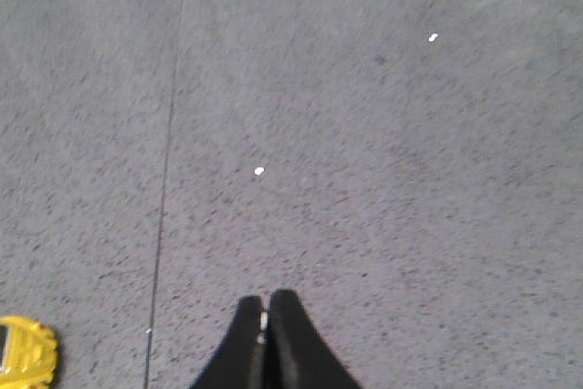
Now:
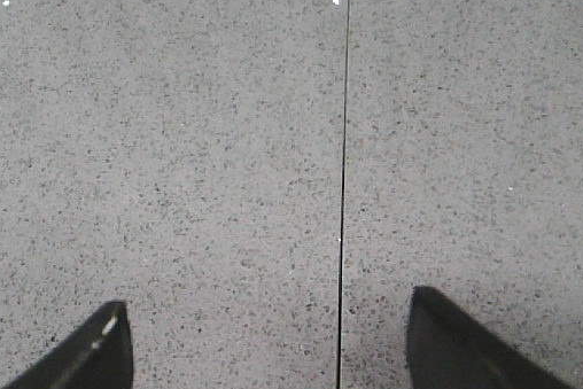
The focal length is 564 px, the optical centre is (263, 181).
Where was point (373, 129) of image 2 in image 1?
[188, 219]
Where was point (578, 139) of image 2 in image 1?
[377, 216]
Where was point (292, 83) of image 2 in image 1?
[111, 182]
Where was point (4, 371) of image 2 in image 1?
out of view
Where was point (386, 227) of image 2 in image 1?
[196, 314]
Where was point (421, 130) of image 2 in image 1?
[235, 217]
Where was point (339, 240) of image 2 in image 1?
[145, 332]
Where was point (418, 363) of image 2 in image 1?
on the gripper
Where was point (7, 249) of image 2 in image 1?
out of view
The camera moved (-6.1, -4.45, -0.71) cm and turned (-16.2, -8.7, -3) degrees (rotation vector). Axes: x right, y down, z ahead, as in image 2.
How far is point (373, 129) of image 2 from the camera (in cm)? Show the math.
In image 1: (188, 219)
Lens distortion: small
With the camera's turn undone = (188, 219) rotated by (16.2, 8.7, 3) degrees = (276, 56)
Disparity in x = 276 − 373 = -97 px
Pixels from centre = 276 − 263 = 13 px
Depth = (focal length × move right − pixels from centre × move ahead) / disparity = (564 × (-6.1) − 13 × (-0.71)) / (-97) = (-3440.4 − (-9.23)) / (-97) = -3431.17 / (-97) = 35.4 cm
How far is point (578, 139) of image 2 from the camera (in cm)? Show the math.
In image 1: (377, 216)
Lens distortion: small
With the camera's turn undone = (377, 216) rotated by (16.2, 8.7, 3) degrees = (476, 61)
Disparity in x = 476 − 578 = -102 px
Pixels from centre = 476 − 263 = 213 px
Depth = (focal length × move right − pixels from centre × move ahead) / disparity = (564 × (-6.1) − 213 × (-0.71)) / (-102) = (-3440.4 − (-151.23)) / (-102) = -3289.17 / (-102) = 32.2 cm
